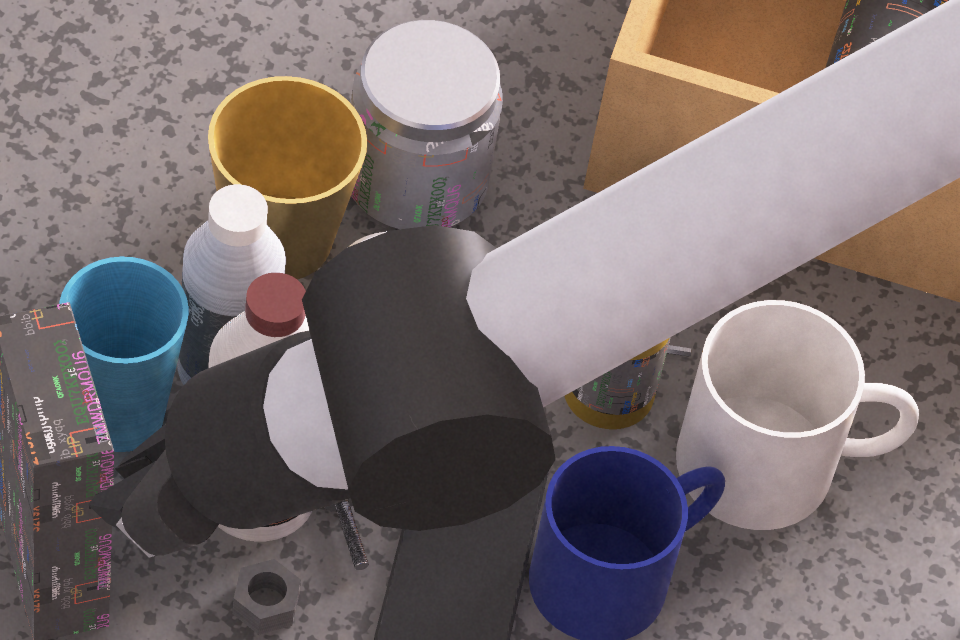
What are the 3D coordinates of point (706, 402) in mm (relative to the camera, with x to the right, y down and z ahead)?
(119, 43, 1870)

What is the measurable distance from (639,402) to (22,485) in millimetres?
363

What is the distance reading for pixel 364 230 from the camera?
6.601ft

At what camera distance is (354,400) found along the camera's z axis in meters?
1.320

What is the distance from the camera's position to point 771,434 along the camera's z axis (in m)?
1.849

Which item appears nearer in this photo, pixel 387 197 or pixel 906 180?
pixel 906 180

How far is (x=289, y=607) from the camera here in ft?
6.072

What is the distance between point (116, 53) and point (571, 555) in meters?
0.450

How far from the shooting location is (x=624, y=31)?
1.957m

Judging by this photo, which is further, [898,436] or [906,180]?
[898,436]

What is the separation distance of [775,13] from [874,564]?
0.378 m

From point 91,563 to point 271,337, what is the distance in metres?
0.149

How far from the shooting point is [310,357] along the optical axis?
54.06 inches

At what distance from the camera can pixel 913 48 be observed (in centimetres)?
134.5

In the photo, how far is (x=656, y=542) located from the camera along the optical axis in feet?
6.220

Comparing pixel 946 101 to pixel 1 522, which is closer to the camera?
pixel 946 101

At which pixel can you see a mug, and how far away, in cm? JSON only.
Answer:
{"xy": [613, 540], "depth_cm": 190.9}

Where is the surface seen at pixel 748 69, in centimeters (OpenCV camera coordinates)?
(15.8, -14.8, 210.2)
